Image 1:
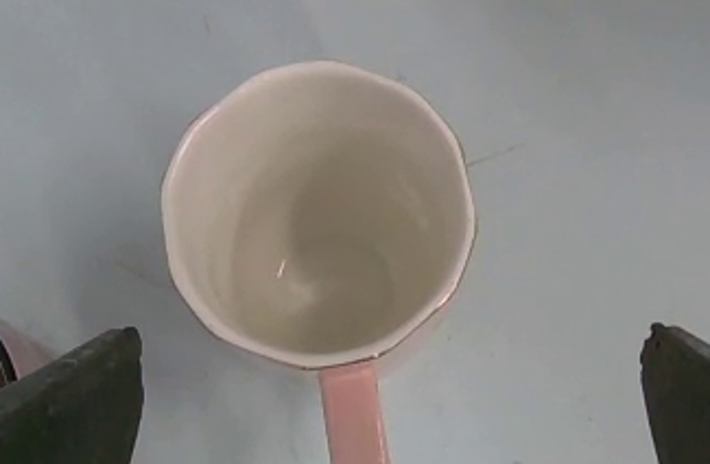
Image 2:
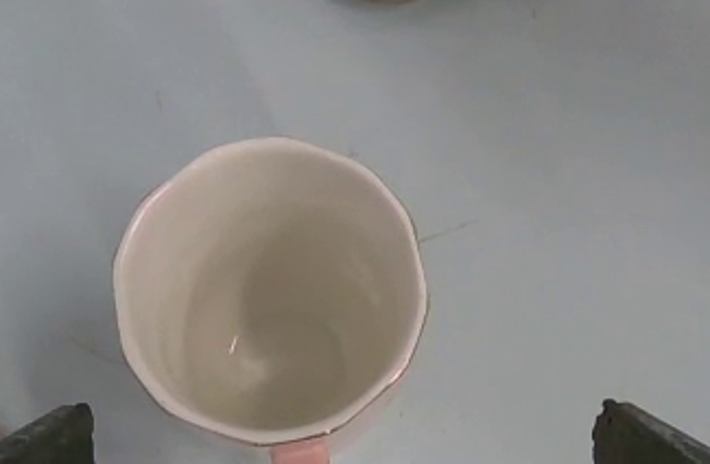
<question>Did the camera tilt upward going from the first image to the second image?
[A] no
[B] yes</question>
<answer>B</answer>
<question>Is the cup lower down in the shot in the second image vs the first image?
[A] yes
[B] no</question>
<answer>A</answer>
